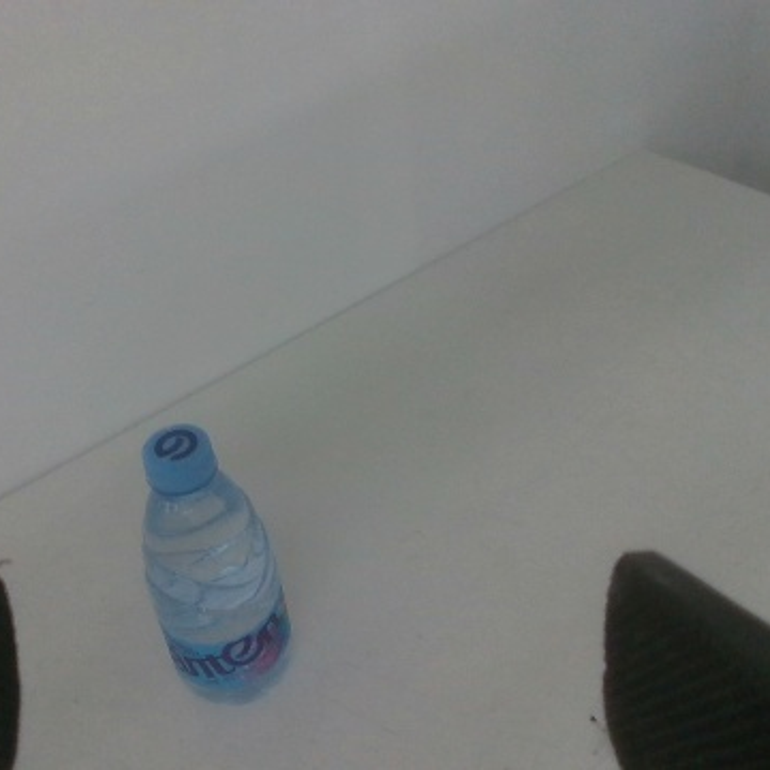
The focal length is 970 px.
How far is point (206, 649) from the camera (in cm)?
47.0
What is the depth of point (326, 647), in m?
0.54
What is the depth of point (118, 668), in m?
0.55
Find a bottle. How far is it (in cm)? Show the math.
Pixel: (214, 580)
Edge pixels: (149, 581), (268, 546)
Size in the image = √((268 - 149)² + (581 - 546)²) = 124 px
Actual size ≈ 5.9 cm
Distance = focal length · actual size / size in the image = 970 · 5.9 / 124 = 46.2 cm
